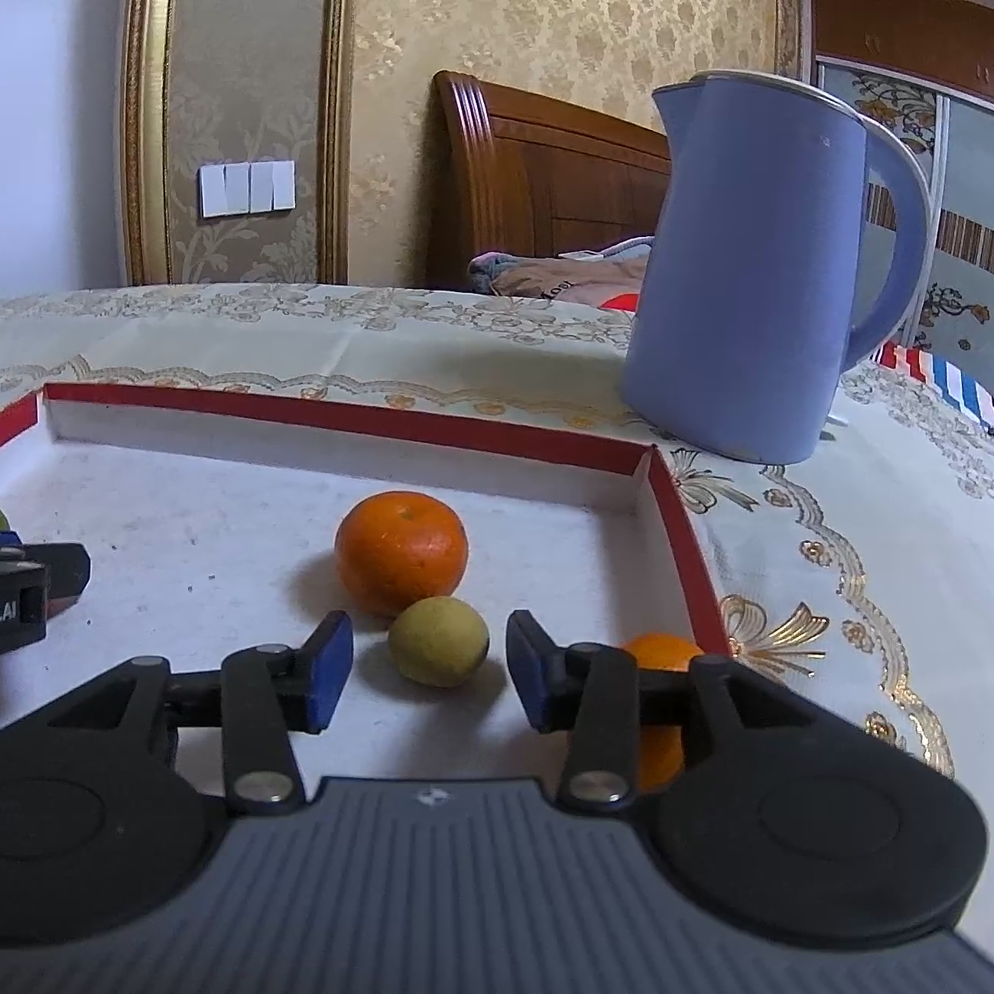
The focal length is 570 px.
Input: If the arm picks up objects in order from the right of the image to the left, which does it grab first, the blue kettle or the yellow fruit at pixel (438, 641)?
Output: the blue kettle
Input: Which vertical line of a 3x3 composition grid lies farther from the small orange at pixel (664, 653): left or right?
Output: left
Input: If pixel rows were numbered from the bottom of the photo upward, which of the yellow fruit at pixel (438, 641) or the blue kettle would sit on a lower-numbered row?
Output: the yellow fruit
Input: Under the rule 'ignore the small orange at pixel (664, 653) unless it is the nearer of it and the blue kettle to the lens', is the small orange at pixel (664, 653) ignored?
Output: no
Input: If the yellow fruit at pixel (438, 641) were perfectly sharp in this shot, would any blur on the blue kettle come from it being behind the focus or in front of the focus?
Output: behind the focus
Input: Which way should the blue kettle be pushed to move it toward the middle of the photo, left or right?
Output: left
